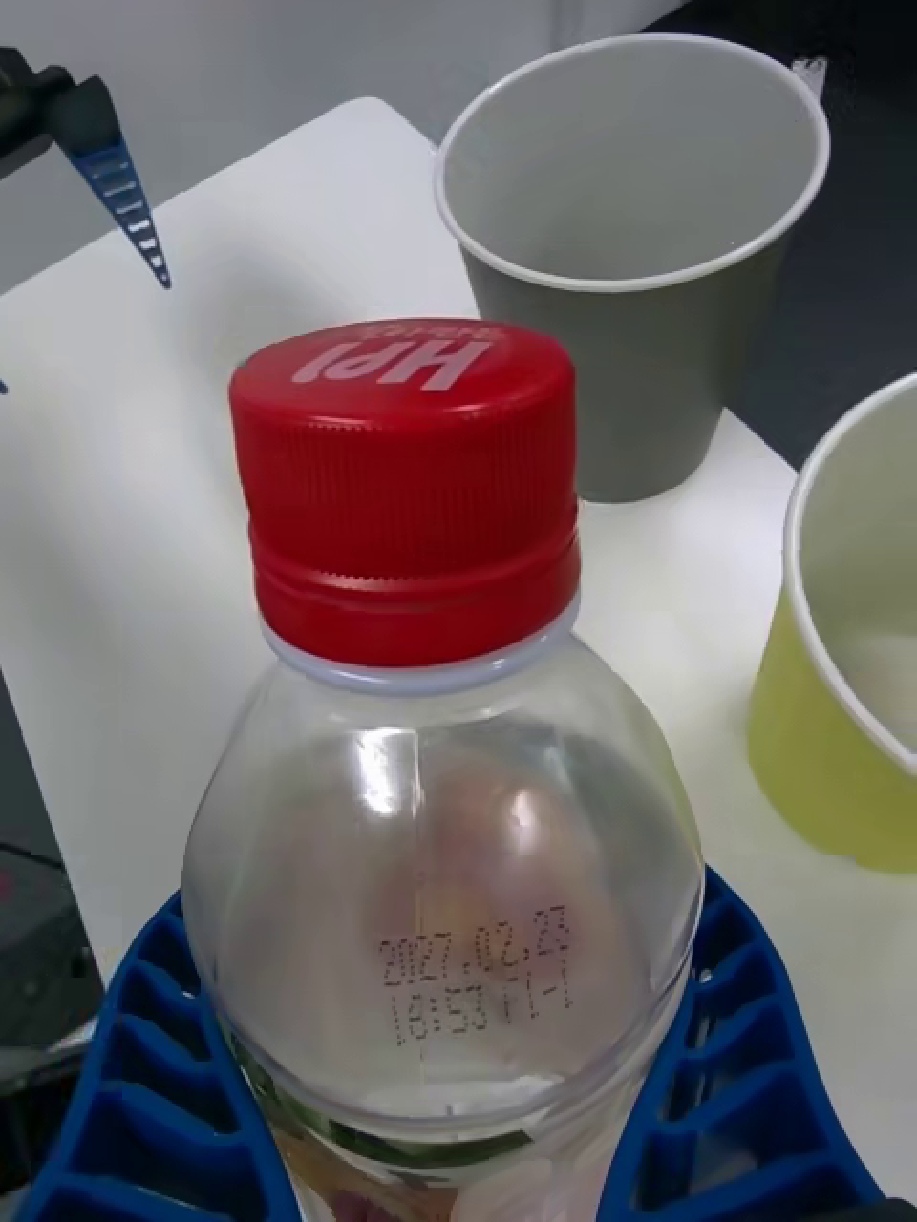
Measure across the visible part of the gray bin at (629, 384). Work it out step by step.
Actual span ≈ 20.2 cm
Edge pixels: (436, 173), (762, 315)
Apparent span = √((762 − 436)² + (315 − 173)²) = 356 px
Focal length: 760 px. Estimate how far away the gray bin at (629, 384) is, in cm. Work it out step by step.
Depth = focal length × actual span / apparent span = 760 × 20.2 / 356 = 43.1 cm
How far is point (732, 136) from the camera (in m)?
0.453
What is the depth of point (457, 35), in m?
1.787
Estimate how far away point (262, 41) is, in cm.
159.7
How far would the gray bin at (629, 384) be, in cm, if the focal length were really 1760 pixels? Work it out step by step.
Depth = focal length × actual span / apparent span = 1760 × 20.2 / 356 = 99.9 cm
